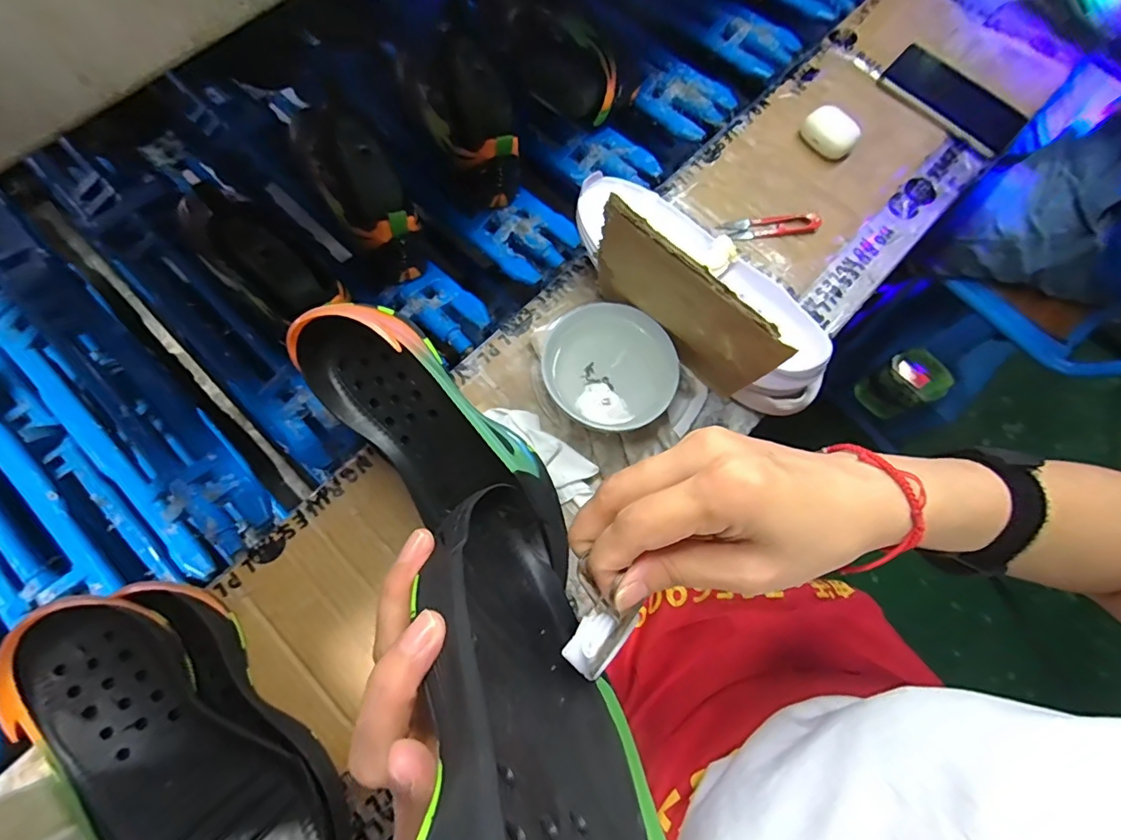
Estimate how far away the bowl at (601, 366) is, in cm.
43.9
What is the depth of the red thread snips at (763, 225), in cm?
52.1
